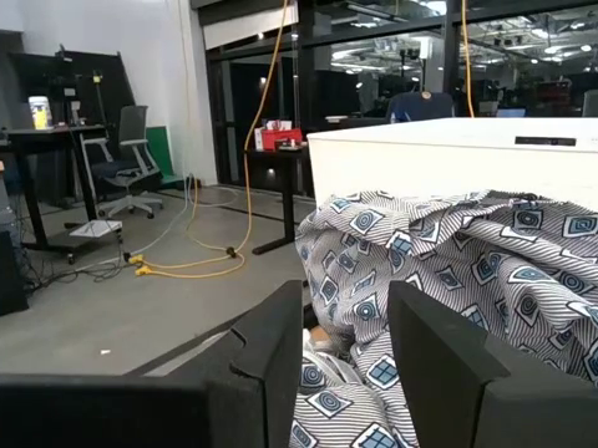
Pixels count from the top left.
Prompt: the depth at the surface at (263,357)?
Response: Approx. 6.4 cm

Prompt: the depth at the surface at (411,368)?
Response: Approx. 8.7 cm

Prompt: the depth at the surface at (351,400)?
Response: Approx. 19.2 cm

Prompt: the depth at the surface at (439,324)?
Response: Approx. 7.8 cm

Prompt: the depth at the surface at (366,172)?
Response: Approx. 34.1 cm

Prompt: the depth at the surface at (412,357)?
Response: Approx. 8.6 cm

